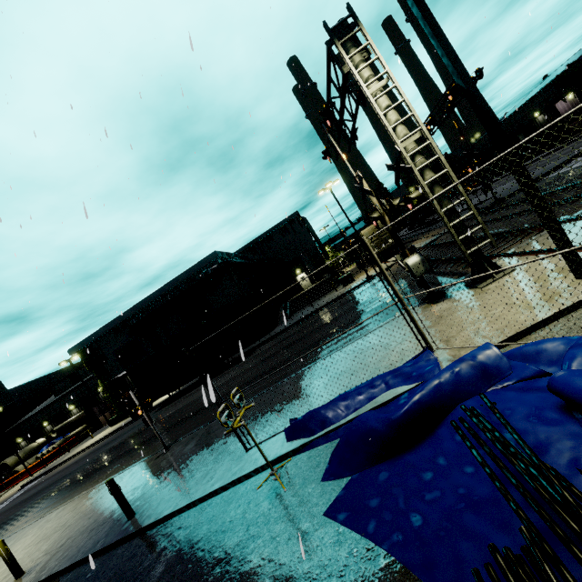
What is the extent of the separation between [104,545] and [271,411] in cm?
514

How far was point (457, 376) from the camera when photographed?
4.82 metres

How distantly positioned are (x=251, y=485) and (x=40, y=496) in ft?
82.4

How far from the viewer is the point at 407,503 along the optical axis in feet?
12.0

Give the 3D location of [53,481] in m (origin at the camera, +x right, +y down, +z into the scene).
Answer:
(-19.61, 15.71, 24.00)

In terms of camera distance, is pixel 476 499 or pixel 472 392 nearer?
pixel 476 499

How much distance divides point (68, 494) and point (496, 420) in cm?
2178

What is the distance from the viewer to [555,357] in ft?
14.4

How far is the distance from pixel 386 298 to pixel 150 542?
13.5 metres

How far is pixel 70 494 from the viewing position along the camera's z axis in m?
16.0

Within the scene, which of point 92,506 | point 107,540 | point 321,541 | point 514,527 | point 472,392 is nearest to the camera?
point 514,527

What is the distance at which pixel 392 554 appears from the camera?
3.19 meters

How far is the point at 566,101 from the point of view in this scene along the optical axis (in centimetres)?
3903

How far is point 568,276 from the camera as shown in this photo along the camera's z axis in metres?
6.34

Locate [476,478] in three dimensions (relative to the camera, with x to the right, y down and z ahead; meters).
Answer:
(2.18, 2.21, 3.42)

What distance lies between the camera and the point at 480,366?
191 inches

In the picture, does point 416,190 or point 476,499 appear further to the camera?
point 416,190

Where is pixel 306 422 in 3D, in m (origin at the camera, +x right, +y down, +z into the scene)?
(0.34, 3.00, 6.63)

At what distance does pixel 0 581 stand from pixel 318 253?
55.9m

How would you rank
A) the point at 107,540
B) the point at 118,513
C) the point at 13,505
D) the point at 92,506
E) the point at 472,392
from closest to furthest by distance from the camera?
the point at 472,392 → the point at 107,540 → the point at 118,513 → the point at 92,506 → the point at 13,505

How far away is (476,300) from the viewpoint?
7.98 meters

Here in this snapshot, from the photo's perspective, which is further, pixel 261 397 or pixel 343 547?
pixel 261 397

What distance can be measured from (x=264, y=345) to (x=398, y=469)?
2336cm
